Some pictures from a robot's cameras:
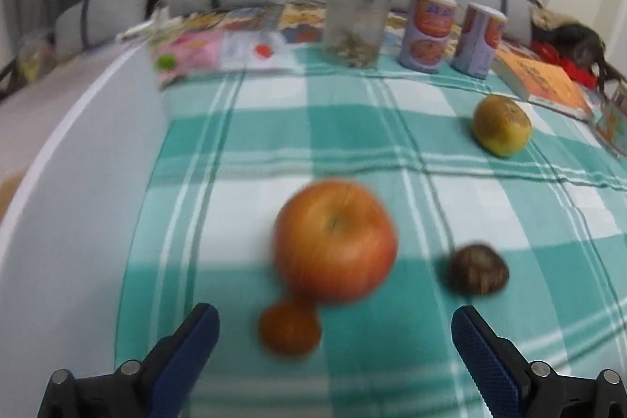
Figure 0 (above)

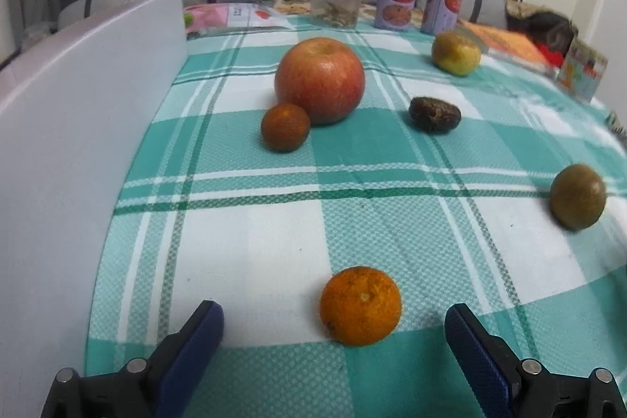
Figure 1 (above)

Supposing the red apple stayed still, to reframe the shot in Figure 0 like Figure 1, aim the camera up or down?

down

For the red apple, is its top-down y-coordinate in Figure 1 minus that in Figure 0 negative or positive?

negative

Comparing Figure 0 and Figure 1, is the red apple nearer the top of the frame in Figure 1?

yes

